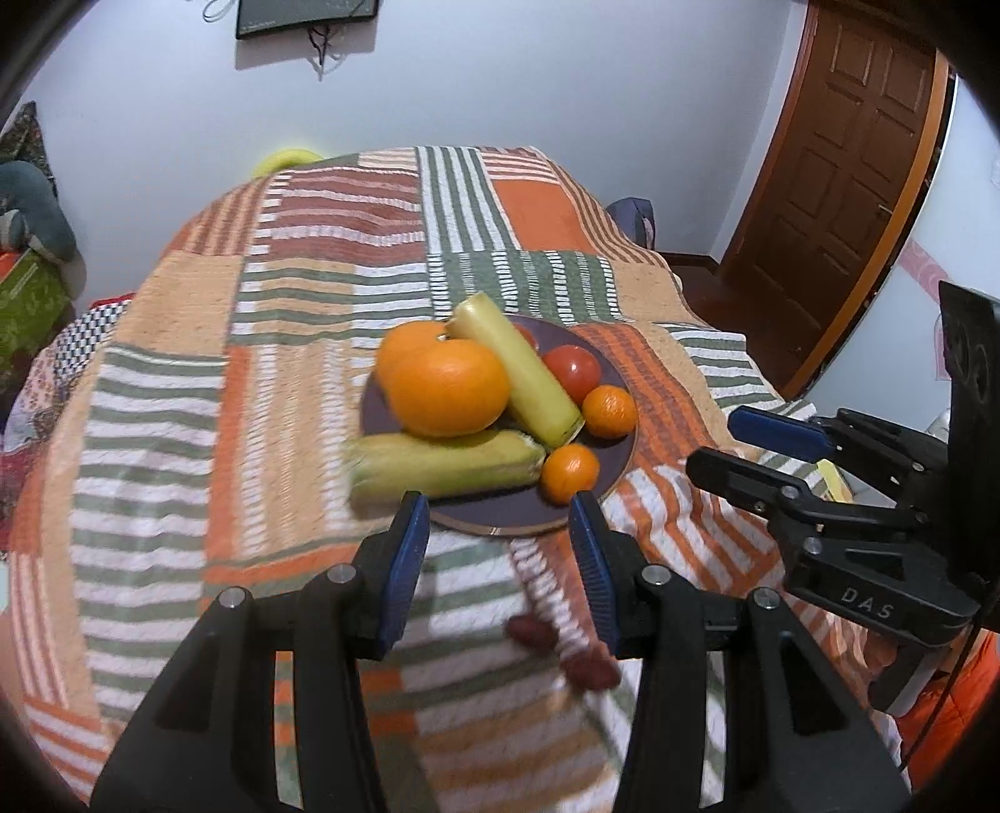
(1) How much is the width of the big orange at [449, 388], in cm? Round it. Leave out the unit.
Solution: 6
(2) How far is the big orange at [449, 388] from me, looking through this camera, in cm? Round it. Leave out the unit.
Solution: 18
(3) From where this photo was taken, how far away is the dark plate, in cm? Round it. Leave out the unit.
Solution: 21
